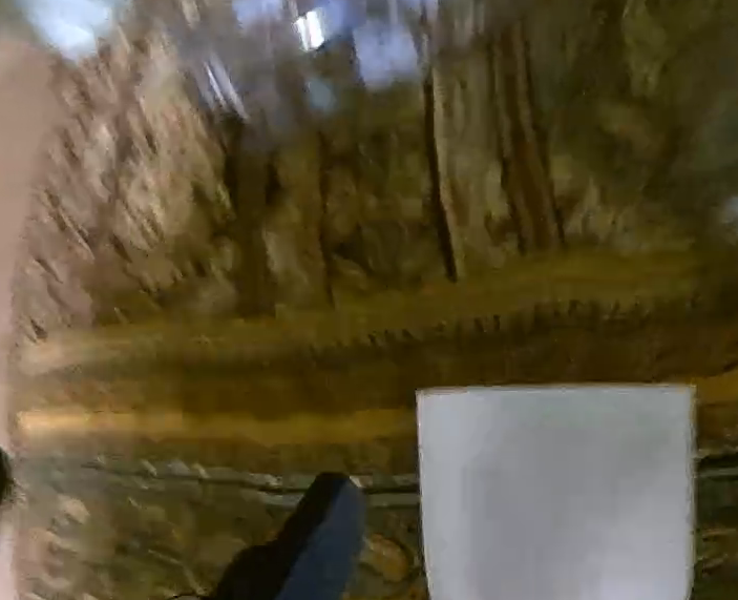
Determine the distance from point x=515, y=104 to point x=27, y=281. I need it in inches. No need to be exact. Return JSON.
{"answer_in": 12}

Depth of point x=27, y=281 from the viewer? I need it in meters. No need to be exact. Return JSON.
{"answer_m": 0.35}

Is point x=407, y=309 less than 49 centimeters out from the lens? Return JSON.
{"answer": true}

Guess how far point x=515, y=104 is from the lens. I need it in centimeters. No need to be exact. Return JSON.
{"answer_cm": 22}

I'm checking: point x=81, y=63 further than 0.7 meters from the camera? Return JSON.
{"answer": false}

